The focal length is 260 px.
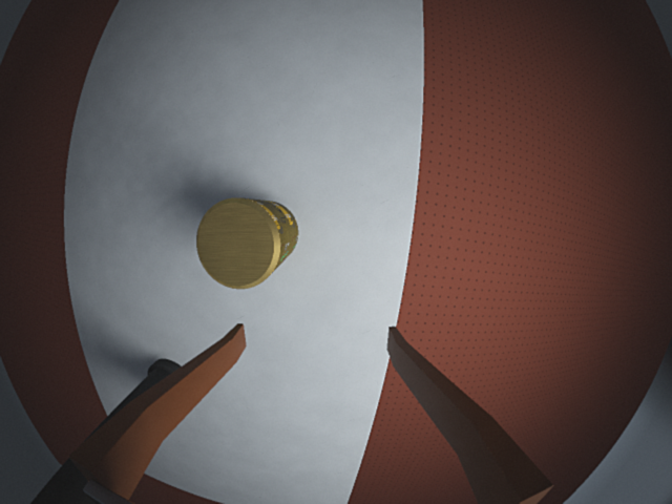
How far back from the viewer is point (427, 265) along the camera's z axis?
0.948 meters

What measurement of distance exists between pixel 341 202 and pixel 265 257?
0.133 metres

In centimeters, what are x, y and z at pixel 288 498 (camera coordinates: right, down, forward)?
(-10.8, 55.4, 39.8)

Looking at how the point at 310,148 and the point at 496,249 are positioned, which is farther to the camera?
the point at 496,249

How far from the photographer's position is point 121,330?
1.072ft

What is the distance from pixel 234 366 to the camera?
33.3cm

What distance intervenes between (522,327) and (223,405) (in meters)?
1.266

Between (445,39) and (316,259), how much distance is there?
1148 mm

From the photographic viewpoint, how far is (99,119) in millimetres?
268

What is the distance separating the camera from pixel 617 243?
93.5cm

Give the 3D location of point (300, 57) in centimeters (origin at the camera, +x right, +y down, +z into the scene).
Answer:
(-4.4, -24.6, 26.5)

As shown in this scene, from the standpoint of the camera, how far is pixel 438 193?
90.4 cm

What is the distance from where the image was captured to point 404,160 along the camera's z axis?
28.8 cm

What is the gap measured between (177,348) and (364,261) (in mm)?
306

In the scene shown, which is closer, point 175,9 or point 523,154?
point 175,9

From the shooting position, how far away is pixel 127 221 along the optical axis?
0.976ft

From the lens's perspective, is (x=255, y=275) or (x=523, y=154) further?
(x=523, y=154)
